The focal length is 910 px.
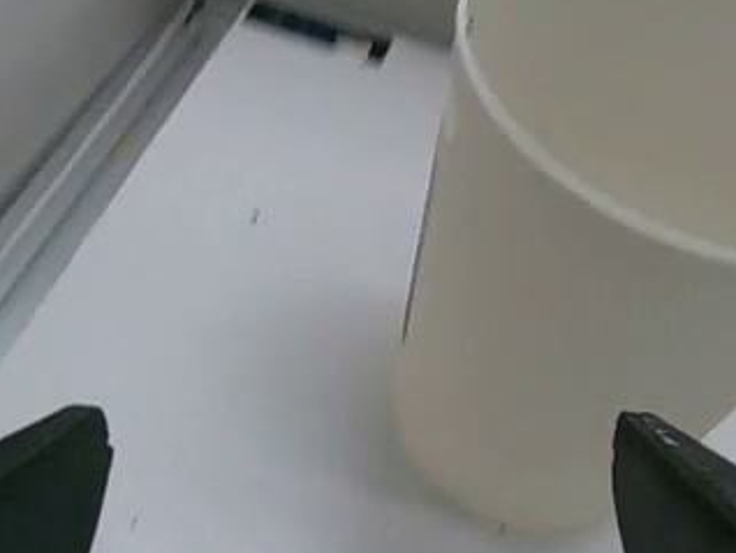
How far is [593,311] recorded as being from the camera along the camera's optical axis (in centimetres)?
31.1

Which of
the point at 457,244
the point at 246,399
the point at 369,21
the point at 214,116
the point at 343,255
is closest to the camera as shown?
the point at 457,244

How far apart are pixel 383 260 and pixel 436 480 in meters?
0.15

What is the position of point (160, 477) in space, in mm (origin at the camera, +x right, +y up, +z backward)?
(-105, -103, -461)

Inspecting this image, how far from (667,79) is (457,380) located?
0.17 m

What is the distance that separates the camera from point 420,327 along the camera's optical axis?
417 mm

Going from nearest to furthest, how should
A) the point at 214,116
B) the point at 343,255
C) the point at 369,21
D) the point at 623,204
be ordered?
the point at 623,204
the point at 343,255
the point at 214,116
the point at 369,21

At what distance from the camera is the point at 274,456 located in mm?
476

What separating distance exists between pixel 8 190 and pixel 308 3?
28.7 cm

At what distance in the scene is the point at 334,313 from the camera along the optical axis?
53.9 centimetres

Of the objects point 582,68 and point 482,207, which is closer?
point 482,207

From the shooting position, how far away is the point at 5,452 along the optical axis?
0.394 feet

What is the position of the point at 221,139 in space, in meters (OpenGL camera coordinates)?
(-0.097, 0.090, -0.614)

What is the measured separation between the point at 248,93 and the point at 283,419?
0.26 m

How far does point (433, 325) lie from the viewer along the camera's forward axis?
0.40 metres

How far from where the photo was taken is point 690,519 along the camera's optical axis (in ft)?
0.35

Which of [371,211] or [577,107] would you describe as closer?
[577,107]

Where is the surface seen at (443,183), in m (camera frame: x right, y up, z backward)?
(0.029, 0.035, -0.349)

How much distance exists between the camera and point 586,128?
437mm

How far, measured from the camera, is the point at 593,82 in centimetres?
42.5

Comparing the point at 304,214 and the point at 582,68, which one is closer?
the point at 582,68

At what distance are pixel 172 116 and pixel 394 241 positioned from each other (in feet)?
0.58

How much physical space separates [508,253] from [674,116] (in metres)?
0.16
